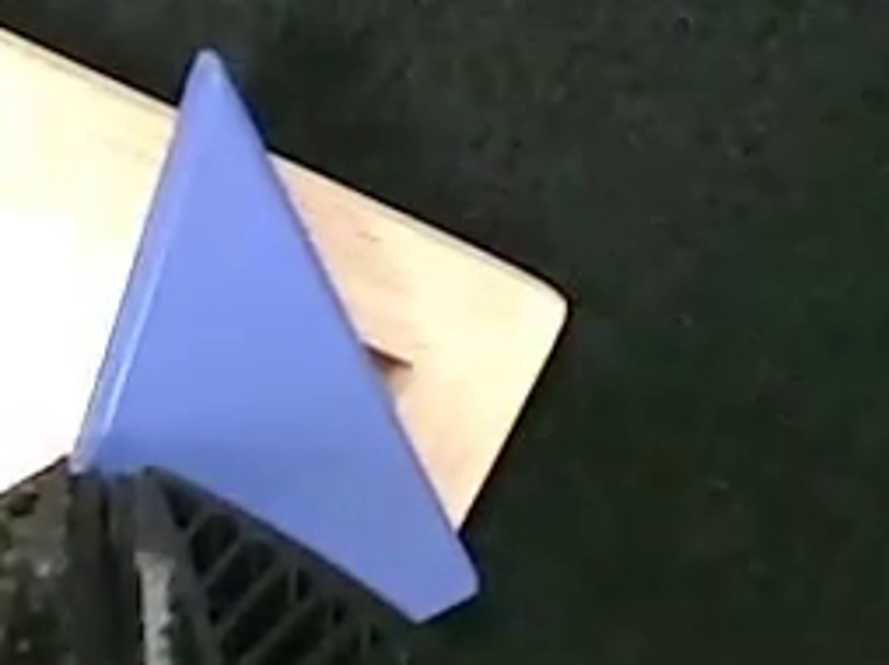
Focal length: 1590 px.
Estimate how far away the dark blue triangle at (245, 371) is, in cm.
13.2
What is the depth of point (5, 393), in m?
0.139
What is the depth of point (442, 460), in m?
0.141
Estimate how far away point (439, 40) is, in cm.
13.4
